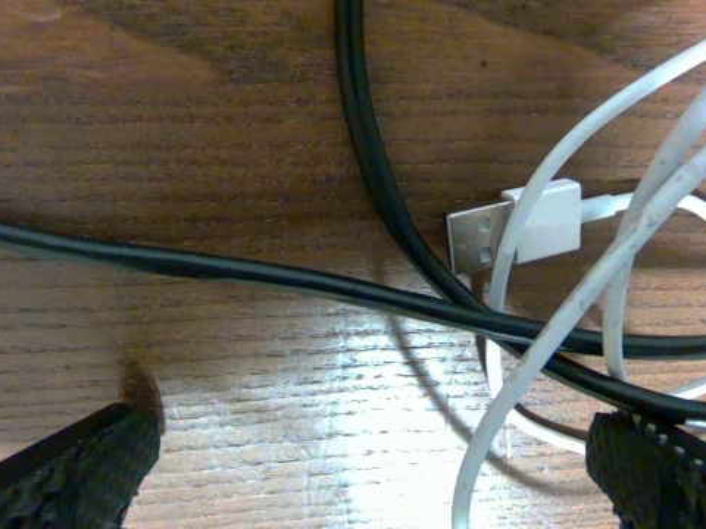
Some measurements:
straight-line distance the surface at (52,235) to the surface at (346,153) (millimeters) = 53
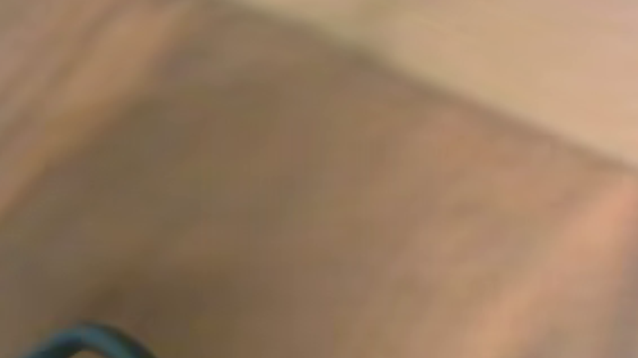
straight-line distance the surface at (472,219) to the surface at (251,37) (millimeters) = 126
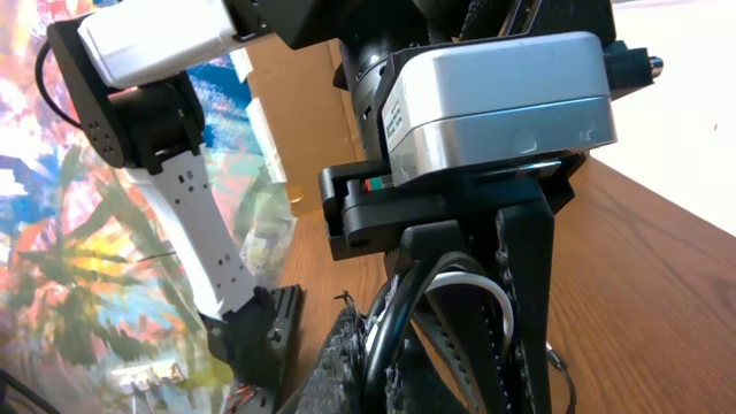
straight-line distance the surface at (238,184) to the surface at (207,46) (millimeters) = 848
